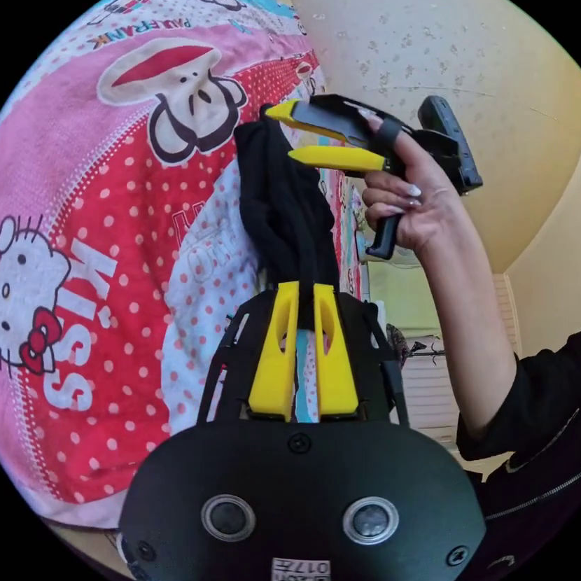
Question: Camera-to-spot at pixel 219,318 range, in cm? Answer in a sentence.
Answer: It's about 21.1 cm away.

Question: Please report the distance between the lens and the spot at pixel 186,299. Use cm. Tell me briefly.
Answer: Depth: 17.5 cm.

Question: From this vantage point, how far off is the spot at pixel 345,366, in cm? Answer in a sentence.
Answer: It's 7.3 cm away.

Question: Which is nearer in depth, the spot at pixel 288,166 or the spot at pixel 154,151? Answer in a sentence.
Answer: The spot at pixel 154,151 is nearer the lens.

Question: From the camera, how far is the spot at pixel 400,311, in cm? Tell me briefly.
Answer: About 227.4 cm.

